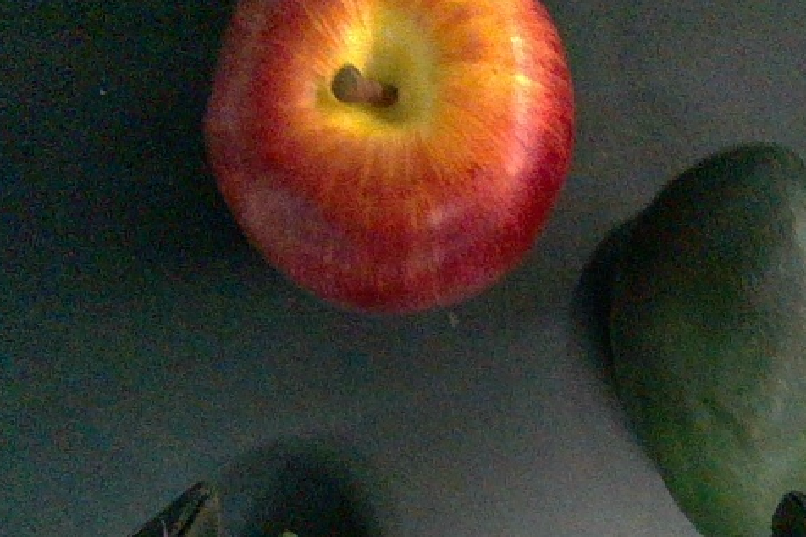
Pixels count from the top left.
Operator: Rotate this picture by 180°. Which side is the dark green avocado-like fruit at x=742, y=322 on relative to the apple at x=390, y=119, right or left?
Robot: Left.
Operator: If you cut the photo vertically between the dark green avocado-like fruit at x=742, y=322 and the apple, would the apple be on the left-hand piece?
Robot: Yes.
